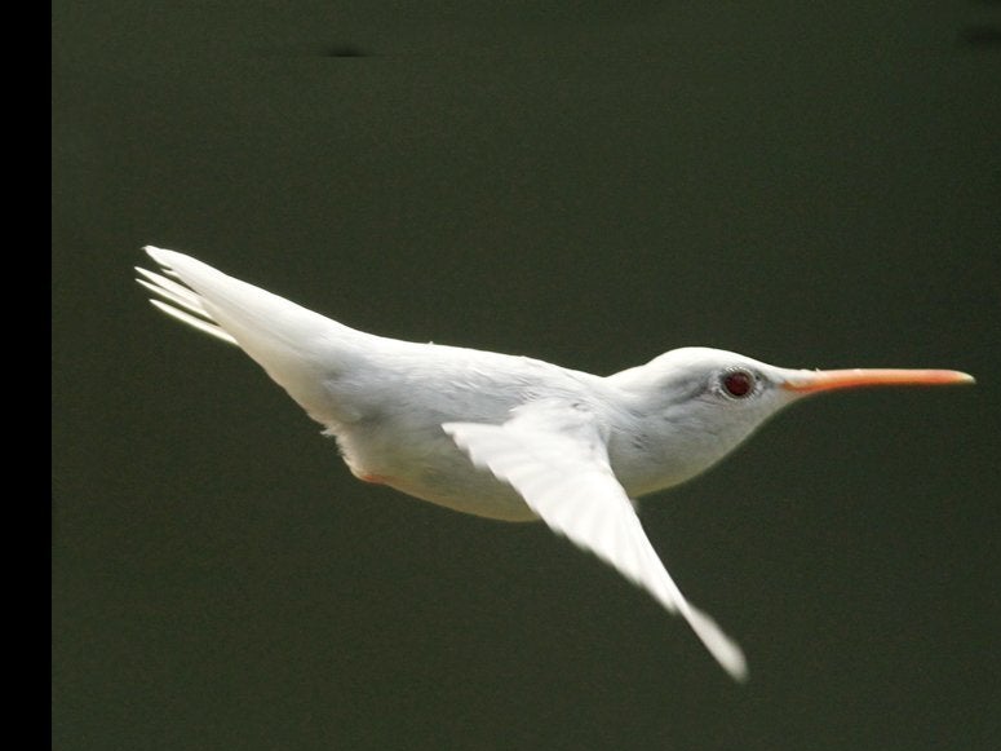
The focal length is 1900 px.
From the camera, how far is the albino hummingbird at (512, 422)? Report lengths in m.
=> About 0.20 meters.
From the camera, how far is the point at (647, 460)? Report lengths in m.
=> About 0.21 meters.
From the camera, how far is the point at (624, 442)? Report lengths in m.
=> About 0.20 meters.
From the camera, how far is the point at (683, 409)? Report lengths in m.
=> About 0.21 meters.
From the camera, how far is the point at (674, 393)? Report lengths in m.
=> About 0.21 meters.
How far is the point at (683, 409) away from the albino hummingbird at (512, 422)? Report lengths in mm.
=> About 21 millimeters.
